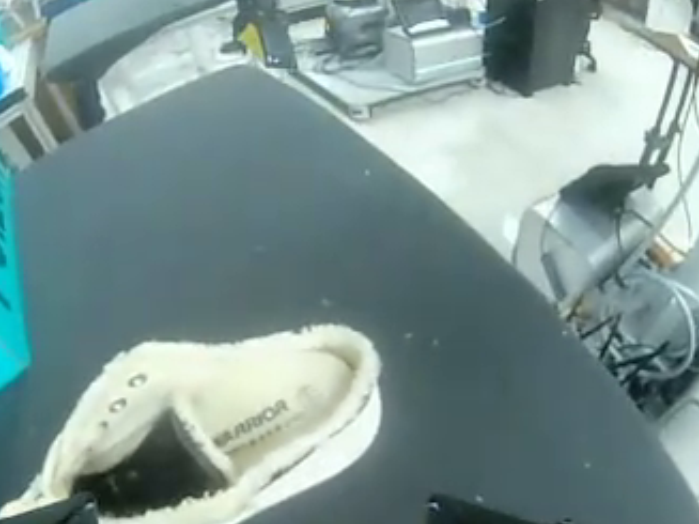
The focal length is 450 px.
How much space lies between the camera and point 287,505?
0.766 ft

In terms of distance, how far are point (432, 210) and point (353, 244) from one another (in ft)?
0.263

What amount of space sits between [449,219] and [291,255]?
5.43 inches

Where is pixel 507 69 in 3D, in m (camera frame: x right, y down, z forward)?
(0.785, -0.936, 1.950)

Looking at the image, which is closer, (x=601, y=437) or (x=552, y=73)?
(x=601, y=437)

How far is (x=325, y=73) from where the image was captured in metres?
2.033

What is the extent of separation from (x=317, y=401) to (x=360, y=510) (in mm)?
69

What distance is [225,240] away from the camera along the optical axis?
0.380 metres

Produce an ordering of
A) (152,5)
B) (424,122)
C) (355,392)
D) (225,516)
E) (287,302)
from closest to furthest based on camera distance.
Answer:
(225,516), (355,392), (287,302), (152,5), (424,122)

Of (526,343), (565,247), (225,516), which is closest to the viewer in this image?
(225,516)

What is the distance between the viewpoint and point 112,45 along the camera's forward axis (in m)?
0.968

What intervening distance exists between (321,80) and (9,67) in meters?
1.319

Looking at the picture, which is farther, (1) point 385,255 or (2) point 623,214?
(2) point 623,214

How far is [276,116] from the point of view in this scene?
516 mm

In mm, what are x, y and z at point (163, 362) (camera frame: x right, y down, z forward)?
(-89, 47, 201)

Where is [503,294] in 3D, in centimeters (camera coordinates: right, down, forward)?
(11.7, 2.0, 32.8)

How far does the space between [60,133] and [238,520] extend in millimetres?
1357

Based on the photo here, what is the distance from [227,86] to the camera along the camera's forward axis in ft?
1.951

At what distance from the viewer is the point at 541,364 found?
0.946ft

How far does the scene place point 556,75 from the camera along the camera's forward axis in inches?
77.97

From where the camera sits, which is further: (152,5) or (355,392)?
(152,5)

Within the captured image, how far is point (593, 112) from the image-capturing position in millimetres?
1914

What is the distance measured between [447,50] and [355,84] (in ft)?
1.469
